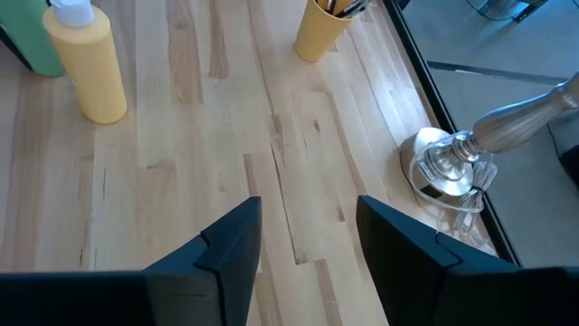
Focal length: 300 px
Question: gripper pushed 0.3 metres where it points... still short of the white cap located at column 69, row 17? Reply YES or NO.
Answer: NO.

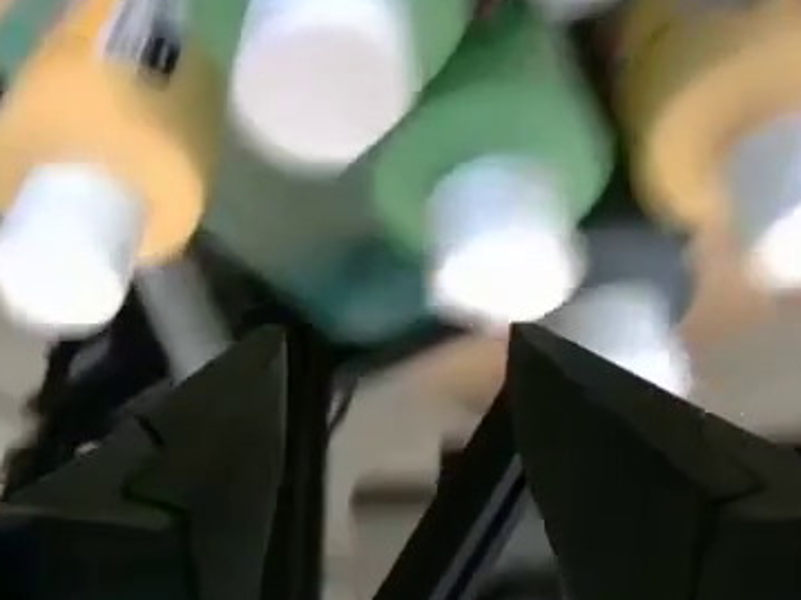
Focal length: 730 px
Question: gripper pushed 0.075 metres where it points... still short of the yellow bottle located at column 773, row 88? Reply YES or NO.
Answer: NO.

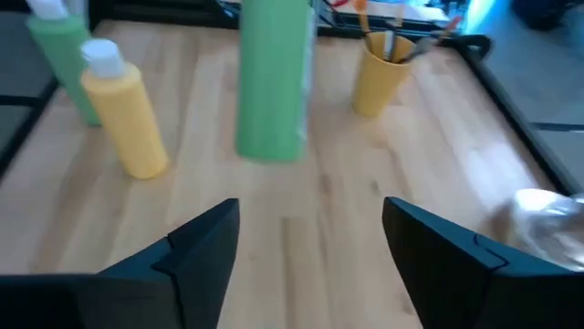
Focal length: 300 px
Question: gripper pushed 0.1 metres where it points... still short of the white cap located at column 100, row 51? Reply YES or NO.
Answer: YES.

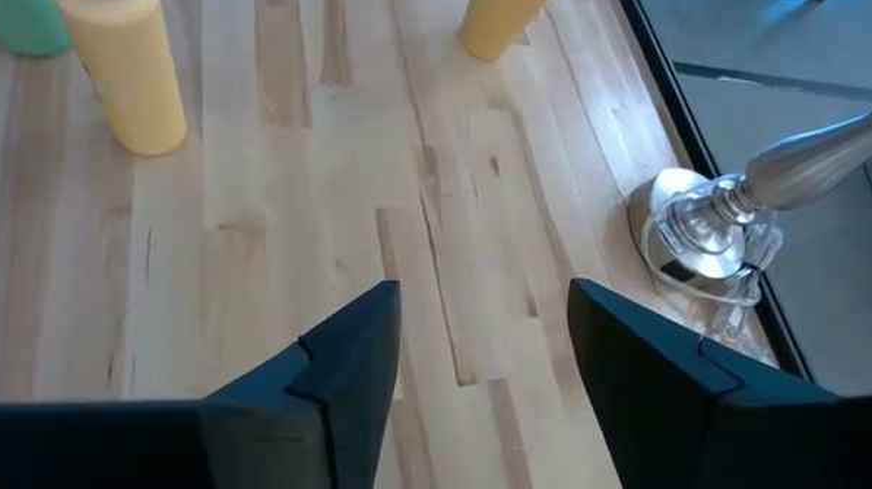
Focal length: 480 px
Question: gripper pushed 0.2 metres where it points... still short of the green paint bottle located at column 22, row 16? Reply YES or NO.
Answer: YES.

